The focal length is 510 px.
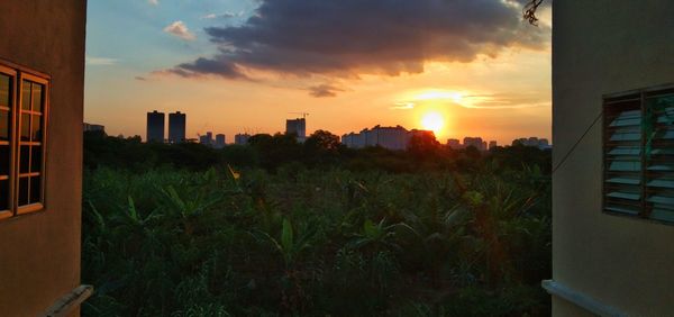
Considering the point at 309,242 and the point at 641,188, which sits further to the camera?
the point at 309,242

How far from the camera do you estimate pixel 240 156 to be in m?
27.0

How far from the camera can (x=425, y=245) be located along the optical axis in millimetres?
7621

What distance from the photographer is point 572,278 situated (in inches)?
151

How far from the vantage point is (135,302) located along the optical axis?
248 inches

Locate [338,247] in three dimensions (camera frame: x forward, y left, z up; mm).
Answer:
(8398, -28, -1460)

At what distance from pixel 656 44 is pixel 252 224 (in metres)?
6.99

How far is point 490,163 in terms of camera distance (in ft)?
38.2

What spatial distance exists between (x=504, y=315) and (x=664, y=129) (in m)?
3.47

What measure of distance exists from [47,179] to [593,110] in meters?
3.82

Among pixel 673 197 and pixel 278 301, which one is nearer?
pixel 673 197

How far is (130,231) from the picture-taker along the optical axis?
781 centimetres

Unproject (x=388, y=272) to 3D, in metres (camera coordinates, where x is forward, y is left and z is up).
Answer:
(7.20, -0.72, -1.60)

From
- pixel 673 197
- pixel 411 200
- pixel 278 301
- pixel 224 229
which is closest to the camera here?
pixel 673 197

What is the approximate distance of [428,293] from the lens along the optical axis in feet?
23.0

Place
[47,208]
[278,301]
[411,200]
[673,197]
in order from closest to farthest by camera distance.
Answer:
[673,197] → [47,208] → [278,301] → [411,200]

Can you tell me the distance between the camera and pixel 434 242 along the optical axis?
25.2 feet

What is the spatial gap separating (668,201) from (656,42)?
90 centimetres

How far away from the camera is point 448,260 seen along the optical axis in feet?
25.1

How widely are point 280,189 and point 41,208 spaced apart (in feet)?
34.9

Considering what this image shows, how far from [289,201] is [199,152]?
16.7 m

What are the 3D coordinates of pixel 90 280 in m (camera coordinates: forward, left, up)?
(6.73, 3.23, -1.60)
